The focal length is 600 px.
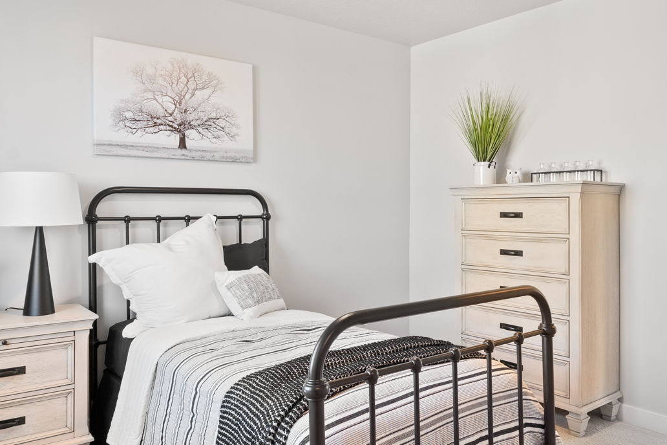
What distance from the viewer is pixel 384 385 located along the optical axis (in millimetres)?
1976

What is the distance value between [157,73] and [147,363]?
1687mm

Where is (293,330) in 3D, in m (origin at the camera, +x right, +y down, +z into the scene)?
(-0.18, 0.50, 2.84)

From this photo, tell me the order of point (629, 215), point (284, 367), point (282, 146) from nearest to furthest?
point (284, 367)
point (629, 215)
point (282, 146)

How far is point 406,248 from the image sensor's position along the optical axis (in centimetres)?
475

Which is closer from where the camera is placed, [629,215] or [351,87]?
[629,215]

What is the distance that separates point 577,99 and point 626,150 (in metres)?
0.45

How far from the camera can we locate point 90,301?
10.7 feet

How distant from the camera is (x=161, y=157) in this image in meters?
3.53

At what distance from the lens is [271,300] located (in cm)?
326

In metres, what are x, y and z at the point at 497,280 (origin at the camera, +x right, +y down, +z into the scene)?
(0.99, 0.34, 3.58)

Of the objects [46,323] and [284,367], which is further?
[46,323]

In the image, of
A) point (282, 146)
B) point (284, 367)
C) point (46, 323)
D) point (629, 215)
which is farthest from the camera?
point (282, 146)

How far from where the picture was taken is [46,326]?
2790mm

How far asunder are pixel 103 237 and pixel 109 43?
3.40 ft

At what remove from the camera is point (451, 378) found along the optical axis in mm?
2068

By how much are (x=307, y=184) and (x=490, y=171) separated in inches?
48.7

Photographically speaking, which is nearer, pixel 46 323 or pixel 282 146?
pixel 46 323

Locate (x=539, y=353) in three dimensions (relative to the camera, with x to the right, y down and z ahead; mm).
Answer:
(1157, 728, 3318)

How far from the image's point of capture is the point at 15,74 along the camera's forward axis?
10.2 feet

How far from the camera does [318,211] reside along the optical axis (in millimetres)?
4229

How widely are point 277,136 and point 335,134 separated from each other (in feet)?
1.58

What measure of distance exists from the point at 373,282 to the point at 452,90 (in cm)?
154
